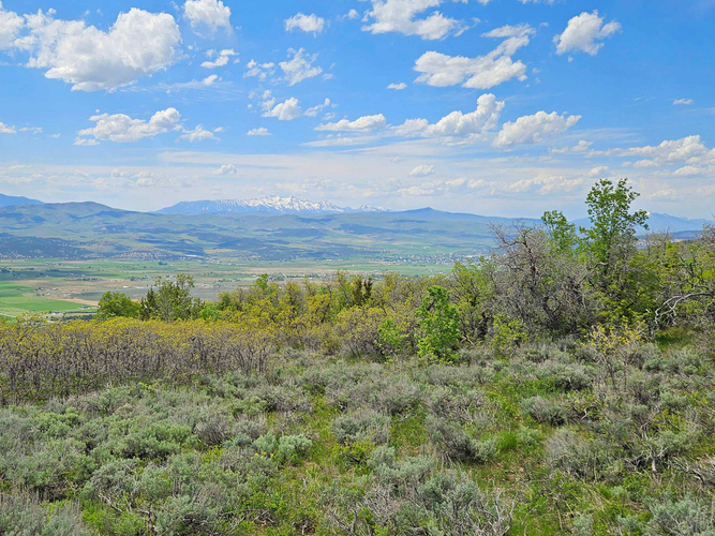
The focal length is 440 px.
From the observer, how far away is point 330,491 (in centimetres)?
593

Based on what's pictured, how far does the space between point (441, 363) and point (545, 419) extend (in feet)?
20.5

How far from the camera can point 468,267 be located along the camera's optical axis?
866 inches

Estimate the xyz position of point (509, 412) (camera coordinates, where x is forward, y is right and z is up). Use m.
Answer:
(9.62, 3.18, -3.17)

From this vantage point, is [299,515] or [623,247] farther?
[623,247]

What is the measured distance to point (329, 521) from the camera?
5.16 m

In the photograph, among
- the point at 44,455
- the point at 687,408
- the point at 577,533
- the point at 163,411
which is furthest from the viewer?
the point at 163,411

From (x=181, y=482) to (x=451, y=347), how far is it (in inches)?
573

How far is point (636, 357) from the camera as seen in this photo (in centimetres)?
1243

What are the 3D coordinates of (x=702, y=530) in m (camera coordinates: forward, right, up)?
(4.48, 3.31, -2.59)

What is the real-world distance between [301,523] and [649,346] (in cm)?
1105

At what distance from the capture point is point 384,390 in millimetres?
11004

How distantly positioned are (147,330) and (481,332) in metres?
14.8

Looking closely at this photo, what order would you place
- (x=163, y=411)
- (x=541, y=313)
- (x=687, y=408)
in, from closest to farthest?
(x=687, y=408) < (x=163, y=411) < (x=541, y=313)

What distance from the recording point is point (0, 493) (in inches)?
194

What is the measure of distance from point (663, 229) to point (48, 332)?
26.7m

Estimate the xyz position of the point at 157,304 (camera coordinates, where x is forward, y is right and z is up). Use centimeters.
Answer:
(4340, -2108, -408)

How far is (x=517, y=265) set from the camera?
19070 millimetres

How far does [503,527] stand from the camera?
473 centimetres

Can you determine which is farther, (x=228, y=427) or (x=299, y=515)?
(x=228, y=427)

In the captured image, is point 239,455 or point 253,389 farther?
point 253,389

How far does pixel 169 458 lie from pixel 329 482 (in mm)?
2670

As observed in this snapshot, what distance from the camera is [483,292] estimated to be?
20.5 metres
